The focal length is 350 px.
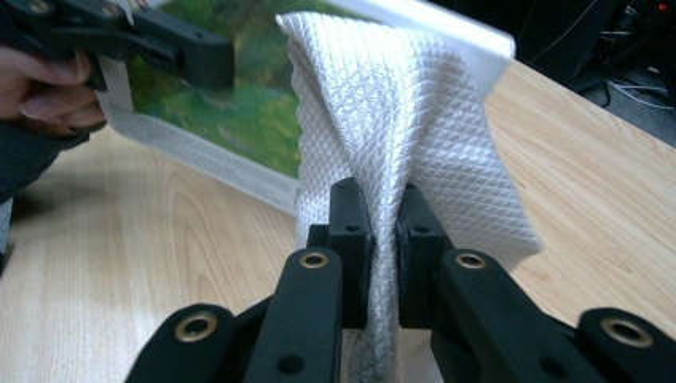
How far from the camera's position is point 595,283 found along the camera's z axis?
0.251 metres

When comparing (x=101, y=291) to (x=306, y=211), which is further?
(x=101, y=291)

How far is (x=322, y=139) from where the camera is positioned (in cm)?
11.6

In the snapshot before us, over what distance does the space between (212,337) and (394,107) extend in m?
0.066

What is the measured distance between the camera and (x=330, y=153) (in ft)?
0.379

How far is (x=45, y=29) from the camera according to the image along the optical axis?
127mm

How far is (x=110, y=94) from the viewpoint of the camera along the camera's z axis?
0.598 feet

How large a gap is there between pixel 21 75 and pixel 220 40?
107 millimetres

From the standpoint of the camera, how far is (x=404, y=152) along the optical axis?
8.8cm

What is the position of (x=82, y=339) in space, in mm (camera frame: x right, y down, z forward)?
(-159, 92, 214)

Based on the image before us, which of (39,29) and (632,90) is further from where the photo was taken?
(632,90)

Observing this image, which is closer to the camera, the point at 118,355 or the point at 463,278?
the point at 463,278

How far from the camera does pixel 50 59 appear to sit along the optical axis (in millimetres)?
141

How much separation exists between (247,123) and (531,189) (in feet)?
0.878

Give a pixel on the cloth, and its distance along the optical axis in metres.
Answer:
(391, 120), 0.089 metres

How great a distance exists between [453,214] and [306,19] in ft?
0.228

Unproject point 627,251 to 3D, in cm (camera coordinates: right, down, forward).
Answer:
(22.8, 4.8, 27.0)

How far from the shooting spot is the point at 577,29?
1218 mm
